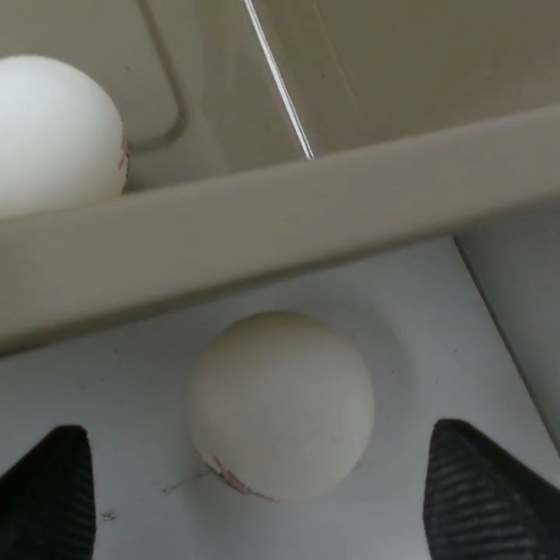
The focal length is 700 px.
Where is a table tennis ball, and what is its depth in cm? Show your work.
Location: (281, 383)
Edges: (281, 313), (281, 501)
Size in pixels = 501 - 313 = 188 px
Real size ≈ 3.7 cm
Depth = focal length × real size / size in pixels = 700 × 3.7 / 188 = 13.8 cm
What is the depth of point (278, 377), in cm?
13.6
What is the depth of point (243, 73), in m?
0.20
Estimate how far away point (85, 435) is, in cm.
11.1
